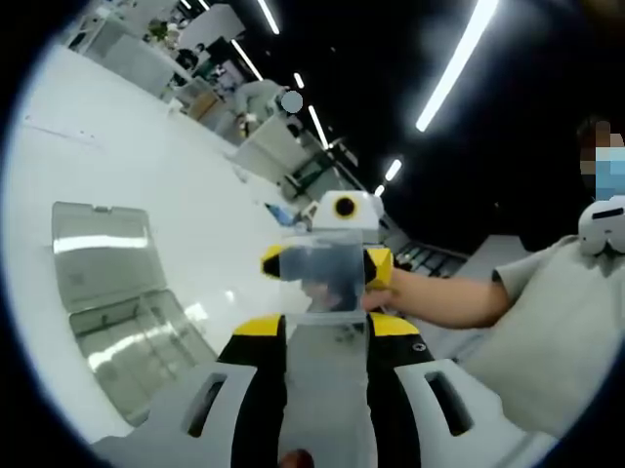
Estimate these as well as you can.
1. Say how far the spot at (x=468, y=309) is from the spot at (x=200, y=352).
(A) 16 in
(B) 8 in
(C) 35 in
A
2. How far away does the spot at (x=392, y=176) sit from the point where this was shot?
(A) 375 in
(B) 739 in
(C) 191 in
C
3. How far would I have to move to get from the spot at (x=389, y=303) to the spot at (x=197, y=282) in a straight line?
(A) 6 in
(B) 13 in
B
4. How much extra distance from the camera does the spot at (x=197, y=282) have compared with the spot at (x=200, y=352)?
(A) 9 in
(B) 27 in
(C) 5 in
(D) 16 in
C
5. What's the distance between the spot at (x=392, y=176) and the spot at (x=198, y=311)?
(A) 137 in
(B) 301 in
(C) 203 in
C
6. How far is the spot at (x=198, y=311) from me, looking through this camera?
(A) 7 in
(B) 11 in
B
